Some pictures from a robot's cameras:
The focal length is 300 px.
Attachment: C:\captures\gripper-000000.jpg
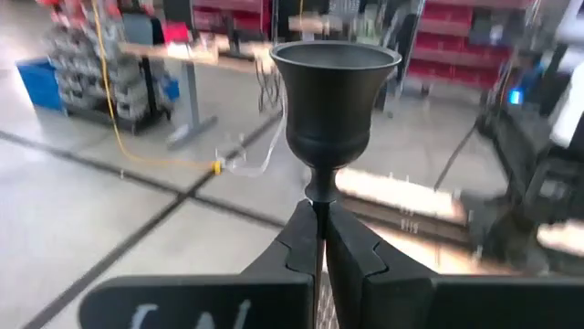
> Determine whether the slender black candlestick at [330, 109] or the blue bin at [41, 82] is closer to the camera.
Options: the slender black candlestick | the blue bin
the slender black candlestick
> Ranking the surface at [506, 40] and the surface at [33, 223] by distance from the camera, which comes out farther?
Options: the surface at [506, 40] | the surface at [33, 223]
the surface at [506, 40]
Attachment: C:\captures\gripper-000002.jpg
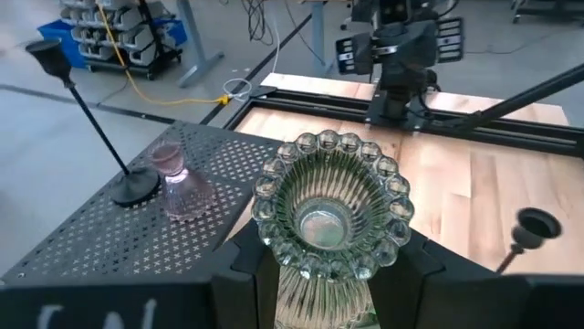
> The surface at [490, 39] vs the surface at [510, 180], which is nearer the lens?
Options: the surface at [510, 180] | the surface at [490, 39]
the surface at [510, 180]
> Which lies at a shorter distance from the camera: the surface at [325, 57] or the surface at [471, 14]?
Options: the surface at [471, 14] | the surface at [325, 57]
the surface at [325, 57]
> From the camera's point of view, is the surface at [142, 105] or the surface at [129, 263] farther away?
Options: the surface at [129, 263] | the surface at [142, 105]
the surface at [142, 105]
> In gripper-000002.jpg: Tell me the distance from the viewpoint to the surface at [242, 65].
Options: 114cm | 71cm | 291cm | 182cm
291cm
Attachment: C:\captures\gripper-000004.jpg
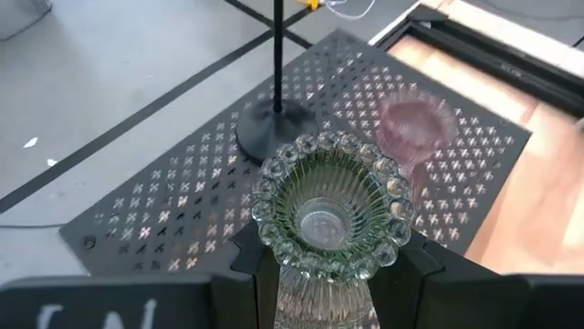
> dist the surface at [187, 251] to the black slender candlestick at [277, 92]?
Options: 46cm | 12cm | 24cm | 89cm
12cm
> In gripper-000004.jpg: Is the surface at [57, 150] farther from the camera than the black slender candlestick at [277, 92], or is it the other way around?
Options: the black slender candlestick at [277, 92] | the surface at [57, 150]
the surface at [57, 150]
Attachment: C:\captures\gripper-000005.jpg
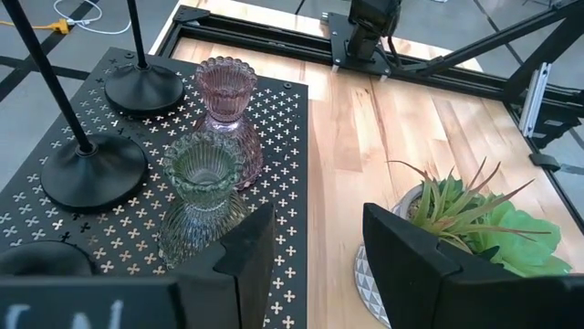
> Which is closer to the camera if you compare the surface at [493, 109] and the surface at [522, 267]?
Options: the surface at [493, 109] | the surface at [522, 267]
the surface at [522, 267]
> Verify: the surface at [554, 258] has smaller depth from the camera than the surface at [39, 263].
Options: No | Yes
No
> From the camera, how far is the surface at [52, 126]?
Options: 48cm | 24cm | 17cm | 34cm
24cm
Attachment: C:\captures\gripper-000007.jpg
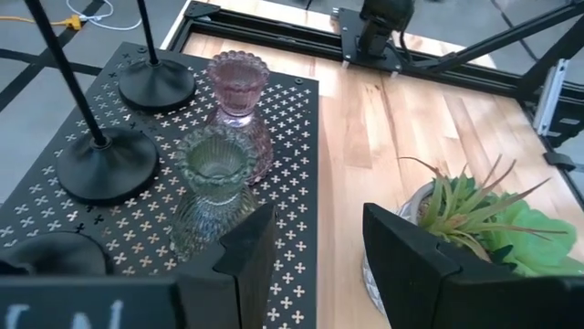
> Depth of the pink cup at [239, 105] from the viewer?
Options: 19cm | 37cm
19cm
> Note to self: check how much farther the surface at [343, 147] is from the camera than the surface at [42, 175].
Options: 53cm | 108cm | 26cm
26cm
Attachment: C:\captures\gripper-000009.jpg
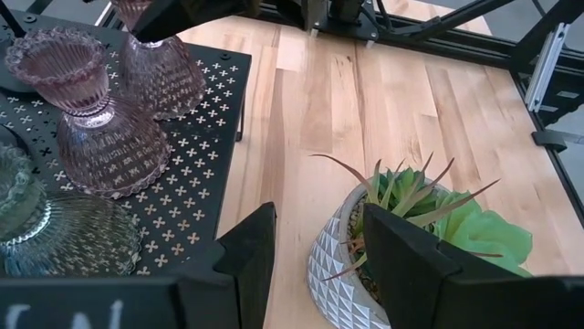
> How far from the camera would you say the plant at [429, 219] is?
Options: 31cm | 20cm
20cm
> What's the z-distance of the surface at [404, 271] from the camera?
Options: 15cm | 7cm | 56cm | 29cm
7cm
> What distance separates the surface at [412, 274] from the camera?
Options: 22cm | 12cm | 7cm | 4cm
7cm
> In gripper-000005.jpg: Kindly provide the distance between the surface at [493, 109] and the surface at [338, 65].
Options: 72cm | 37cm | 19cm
37cm
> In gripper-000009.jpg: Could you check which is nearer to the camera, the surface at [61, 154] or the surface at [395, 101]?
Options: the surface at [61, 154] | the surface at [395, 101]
the surface at [61, 154]
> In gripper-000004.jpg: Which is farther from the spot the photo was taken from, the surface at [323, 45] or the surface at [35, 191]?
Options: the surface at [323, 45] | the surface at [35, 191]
the surface at [35, 191]
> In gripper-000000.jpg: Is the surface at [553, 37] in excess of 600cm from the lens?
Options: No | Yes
No
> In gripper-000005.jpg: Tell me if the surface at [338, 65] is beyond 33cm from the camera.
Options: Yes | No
Yes
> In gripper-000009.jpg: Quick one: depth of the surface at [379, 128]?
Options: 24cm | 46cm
46cm
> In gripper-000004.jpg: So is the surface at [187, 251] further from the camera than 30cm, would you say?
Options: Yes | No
No
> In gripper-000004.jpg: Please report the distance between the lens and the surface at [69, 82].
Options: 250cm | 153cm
153cm
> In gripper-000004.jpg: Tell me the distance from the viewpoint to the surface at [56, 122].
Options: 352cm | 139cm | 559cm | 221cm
139cm
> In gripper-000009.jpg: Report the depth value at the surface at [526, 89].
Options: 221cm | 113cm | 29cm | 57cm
57cm
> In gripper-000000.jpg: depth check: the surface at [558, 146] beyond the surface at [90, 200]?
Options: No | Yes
No
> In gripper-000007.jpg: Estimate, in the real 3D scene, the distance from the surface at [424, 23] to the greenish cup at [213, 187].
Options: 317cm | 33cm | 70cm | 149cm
317cm
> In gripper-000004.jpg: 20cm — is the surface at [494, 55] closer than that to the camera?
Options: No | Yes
No
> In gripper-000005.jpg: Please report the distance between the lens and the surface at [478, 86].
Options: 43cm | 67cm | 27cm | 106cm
67cm
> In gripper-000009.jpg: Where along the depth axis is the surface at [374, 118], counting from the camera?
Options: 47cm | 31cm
47cm
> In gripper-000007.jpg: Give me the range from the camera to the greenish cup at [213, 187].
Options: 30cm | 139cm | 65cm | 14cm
14cm
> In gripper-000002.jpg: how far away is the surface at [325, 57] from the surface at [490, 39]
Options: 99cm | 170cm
170cm
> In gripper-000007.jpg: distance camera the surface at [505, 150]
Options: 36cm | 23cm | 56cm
56cm
